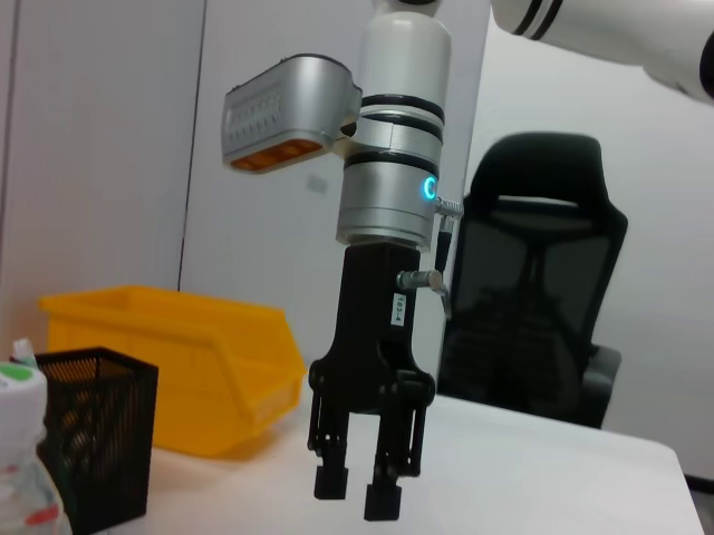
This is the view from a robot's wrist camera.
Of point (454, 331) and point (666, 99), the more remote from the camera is point (666, 99).
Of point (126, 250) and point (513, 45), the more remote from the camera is point (513, 45).
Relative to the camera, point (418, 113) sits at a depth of 0.39 meters.
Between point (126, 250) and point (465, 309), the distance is 1.32 meters.
